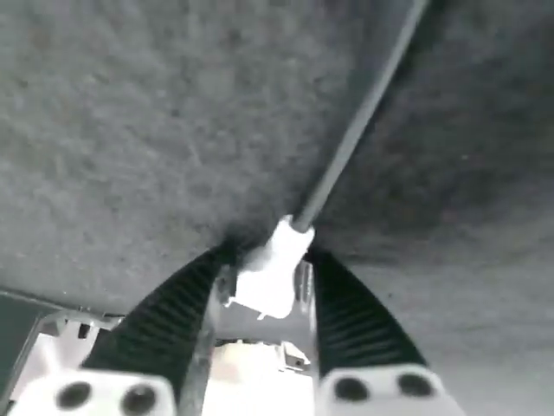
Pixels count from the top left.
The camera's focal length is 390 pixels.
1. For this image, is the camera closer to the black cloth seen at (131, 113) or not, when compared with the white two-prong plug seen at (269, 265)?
yes
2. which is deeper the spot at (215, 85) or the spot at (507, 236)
spot at (507, 236)
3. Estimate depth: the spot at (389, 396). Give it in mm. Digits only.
75
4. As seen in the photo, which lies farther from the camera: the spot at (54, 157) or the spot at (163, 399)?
spot at (54, 157)
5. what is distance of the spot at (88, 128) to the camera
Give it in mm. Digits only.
86
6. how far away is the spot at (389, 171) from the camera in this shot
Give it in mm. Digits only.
83
